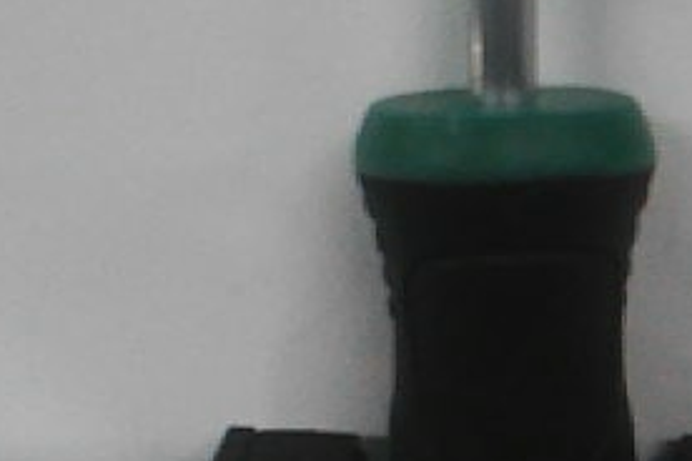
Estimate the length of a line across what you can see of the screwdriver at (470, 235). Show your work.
Physical size ≈ 2.1 cm
Opposite edges: (377, 235), (633, 235)
Size in the image = 633 − 377 = 256 px
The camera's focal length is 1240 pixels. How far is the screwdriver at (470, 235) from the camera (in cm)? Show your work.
Depth = focal length × physical size / size in the image = 1240 × 2.1 / 256 = 10.2 cm
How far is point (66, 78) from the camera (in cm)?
12.0
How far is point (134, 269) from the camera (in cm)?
12.4
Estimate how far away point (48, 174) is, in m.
0.123
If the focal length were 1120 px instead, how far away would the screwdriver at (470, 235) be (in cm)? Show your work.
Depth = focal length × physical size / size in the image = 1120 × 2.1 / 256 = 9.2 cm
